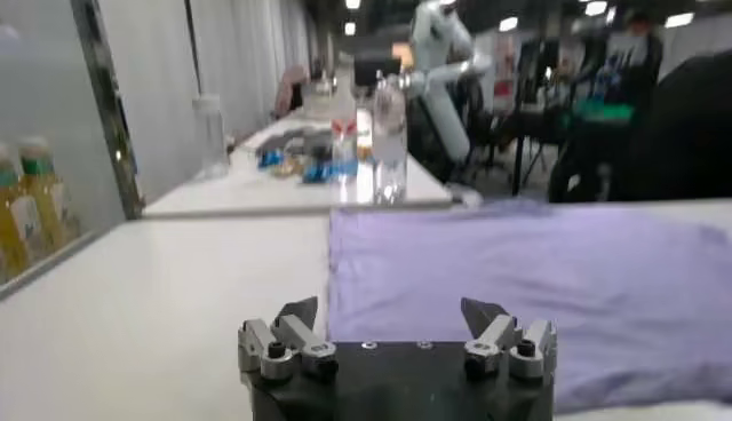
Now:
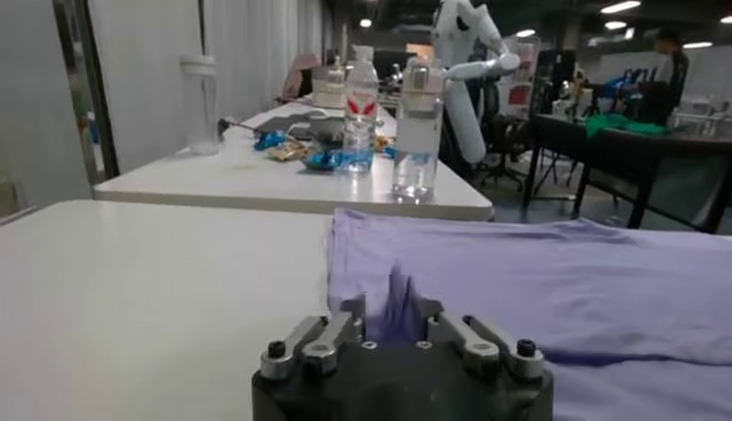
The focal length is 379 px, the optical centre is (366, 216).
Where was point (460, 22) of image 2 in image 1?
[433, 32]
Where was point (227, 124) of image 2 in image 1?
[232, 147]
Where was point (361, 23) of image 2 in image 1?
[346, 28]
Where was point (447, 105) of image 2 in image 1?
[430, 108]
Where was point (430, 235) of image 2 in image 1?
[401, 223]
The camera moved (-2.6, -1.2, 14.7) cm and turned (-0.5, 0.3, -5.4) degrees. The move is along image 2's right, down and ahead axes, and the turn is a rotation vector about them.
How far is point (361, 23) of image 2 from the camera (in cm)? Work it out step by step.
In image 1: (346, 28)
Lens distortion: small
Without the rotation = (346, 28) rotated by (0.5, -0.3, 5.4) degrees = (362, 23)
Disparity in x = 362 - 361 = 1 px, too small to triangulate
Depth by eye ~ 632.6 cm
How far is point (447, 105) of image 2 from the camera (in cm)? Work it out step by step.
In image 1: (430, 108)
Lens distortion: small
Without the rotation = (430, 108) rotated by (0.5, -0.3, 5.4) degrees = (438, 111)
Disparity in x = 438 - 447 = -9 px, too small to triangulate
Depth by eye ~ 211.4 cm
